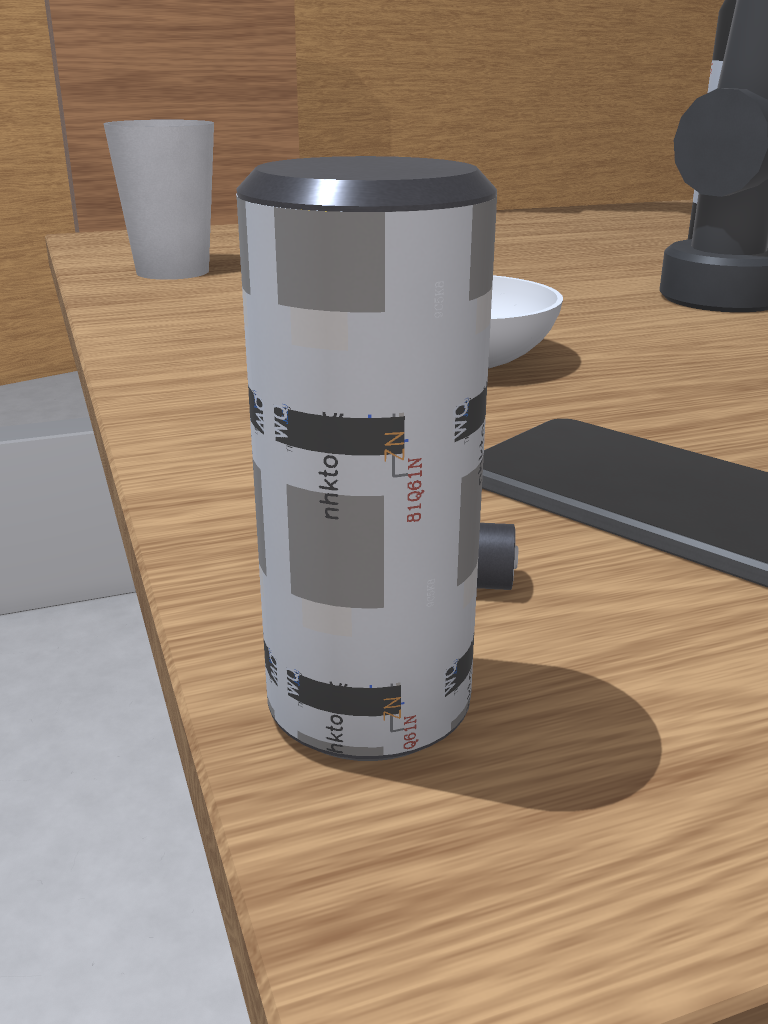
**Question:** i need the depth for the cup at column 165, row 193
[m]
**Answer:** 0.689

**Question:** Tell me how far into the scene the can at column 367, row 440 sits, measured from the camera. [m]
**Answer:** 0.191

**Question:** i need the depth for the spot at pixel column 400, row 174
[m]
**Answer:** 0.182

**Question:** Now determine: the spot at pixel column 186, row 162 or the spot at pixel column 139, row 412, which is farther from the camera?
**Answer:** spot at pixel column 186, row 162

**Question:** Need to know if the spot at pixel column 603, row 21 is further from the camera than the spot at pixel column 352, row 651.
**Answer:** Yes.

**Question:** What's nearer the camera in this picture, the spot at pixel column 78, row 564 or the spot at pixel column 222, row 175?
**Answer:** spot at pixel column 78, row 564

